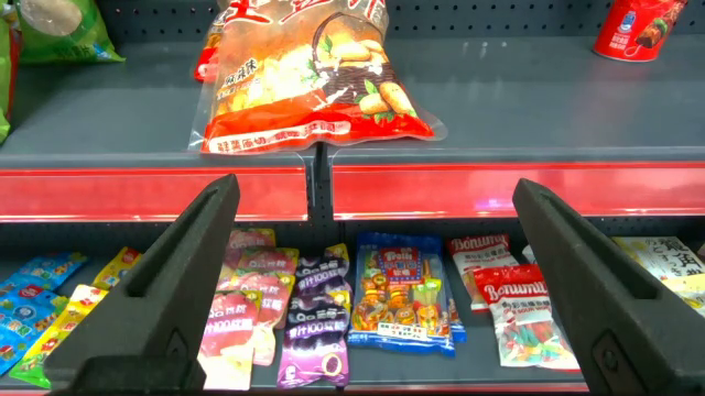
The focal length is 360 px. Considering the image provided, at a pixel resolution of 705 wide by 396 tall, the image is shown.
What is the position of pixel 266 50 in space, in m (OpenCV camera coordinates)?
(-0.067, -0.123, 0.286)

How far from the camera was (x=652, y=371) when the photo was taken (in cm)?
6.9

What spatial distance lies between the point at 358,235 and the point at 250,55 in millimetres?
490

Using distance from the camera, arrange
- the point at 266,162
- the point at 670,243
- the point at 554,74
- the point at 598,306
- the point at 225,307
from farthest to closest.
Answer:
the point at 670,243
the point at 225,307
the point at 554,74
the point at 266,162
the point at 598,306

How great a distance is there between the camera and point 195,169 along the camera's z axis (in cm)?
27.0

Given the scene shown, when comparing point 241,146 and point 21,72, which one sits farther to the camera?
point 21,72

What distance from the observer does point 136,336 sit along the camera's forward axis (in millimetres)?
70

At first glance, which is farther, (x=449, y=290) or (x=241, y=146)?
(x=449, y=290)

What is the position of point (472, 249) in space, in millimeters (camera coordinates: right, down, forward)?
(239, 85, 724)

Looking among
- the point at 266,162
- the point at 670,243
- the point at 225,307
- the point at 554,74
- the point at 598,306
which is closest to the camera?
the point at 598,306

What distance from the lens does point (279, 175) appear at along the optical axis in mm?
267

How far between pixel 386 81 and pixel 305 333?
0.461 m

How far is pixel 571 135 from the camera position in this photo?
29.4cm

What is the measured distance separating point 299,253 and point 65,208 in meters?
0.480

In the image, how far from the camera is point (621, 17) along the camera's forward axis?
1.353 ft

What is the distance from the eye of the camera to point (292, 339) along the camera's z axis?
1.991 feet

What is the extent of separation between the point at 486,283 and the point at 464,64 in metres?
0.394

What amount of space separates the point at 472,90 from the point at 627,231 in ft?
2.058

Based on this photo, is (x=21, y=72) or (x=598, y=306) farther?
(x=21, y=72)

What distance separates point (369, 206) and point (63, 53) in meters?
0.429

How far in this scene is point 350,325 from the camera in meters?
0.601

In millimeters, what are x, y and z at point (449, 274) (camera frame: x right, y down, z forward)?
(191, 131, 707)

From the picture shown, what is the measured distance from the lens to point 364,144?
28.1 centimetres
